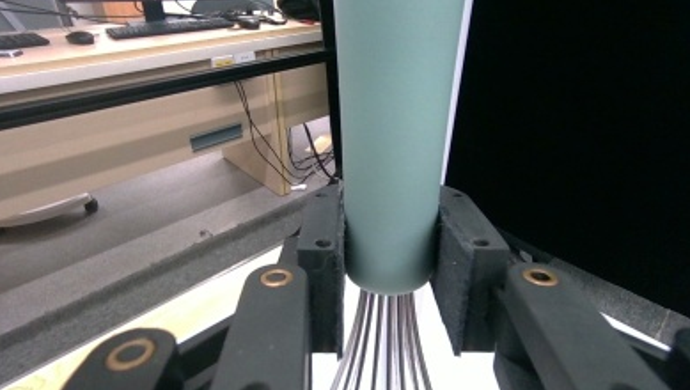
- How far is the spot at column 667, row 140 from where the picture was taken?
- about 0.79 m
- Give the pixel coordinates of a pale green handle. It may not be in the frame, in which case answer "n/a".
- column 396, row 123
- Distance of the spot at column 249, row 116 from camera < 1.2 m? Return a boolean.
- false
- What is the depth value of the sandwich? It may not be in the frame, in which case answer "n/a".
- n/a
